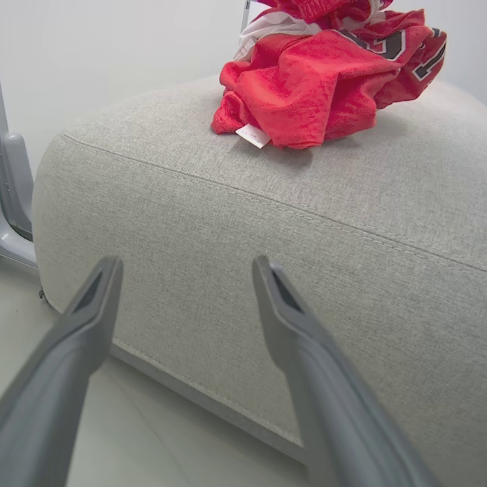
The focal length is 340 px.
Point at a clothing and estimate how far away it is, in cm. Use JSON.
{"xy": [325, 69], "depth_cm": 25.0}
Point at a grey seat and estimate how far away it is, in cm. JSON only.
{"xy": [380, 231], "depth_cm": 23.3}
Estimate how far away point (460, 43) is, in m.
0.913
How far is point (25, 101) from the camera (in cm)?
58.5
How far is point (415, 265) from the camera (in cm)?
22.2
